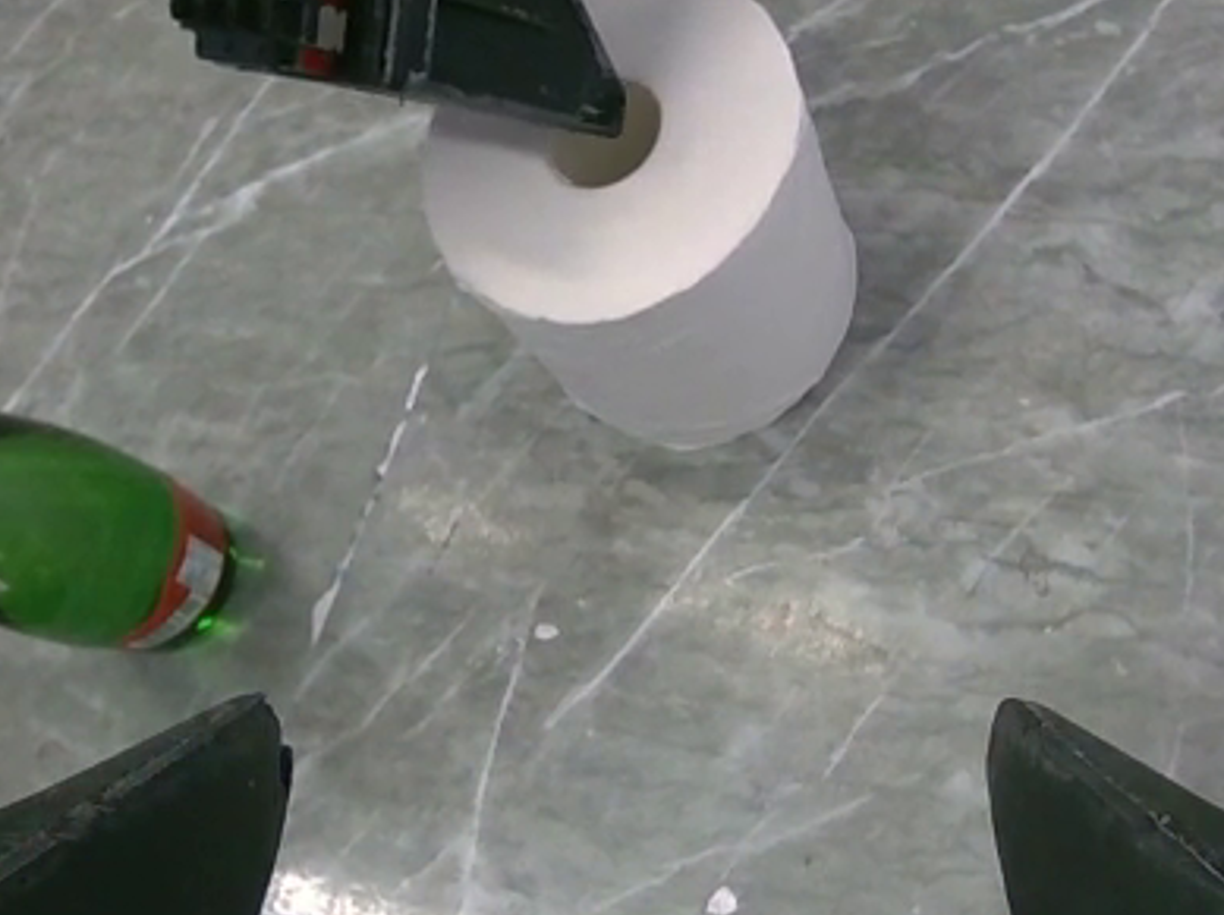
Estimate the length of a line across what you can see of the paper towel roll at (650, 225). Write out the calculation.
Real size: about 10.1 cm
Endpoints: (526, 345), (799, 84)
Apparent size = sqrt((799 - 526)^2 + (345 - 84)^2) = 378 px
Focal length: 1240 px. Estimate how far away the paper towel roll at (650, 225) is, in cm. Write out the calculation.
Distance from the camera = focal length * real size / apparent size = 1240 * 10.1 / 378 = 33.1 cm
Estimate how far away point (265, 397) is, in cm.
47.6
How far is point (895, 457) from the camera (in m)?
0.398
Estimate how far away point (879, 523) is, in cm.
39.3
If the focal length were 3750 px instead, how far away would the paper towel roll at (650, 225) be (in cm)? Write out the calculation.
Distance from the camera = focal length * real size / apparent size = 3750 * 10.1 / 378 = 100.2 cm
